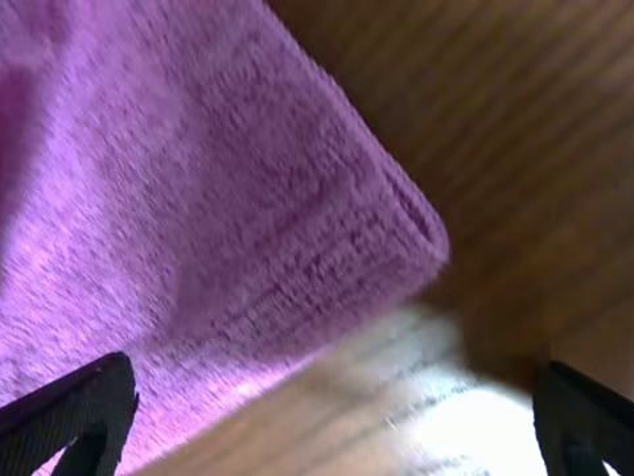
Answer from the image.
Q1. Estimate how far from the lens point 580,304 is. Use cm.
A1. I'd estimate 8.8cm.

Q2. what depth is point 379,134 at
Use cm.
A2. 9.8cm or so.

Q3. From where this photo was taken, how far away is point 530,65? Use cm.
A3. Roughly 8.4cm from the viewpoint.

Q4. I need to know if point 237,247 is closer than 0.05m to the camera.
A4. nope

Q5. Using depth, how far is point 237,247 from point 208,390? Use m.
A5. Just about 0.049m.

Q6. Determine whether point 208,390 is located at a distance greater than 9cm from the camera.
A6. yep

